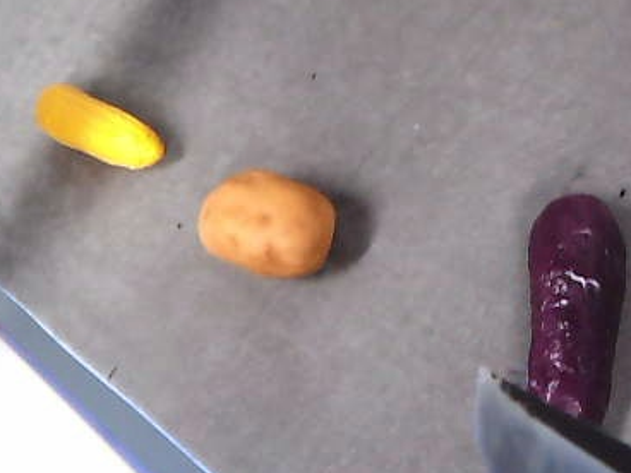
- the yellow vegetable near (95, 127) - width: 4.1 centimetres
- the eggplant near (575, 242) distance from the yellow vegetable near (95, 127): 34.4 centimetres
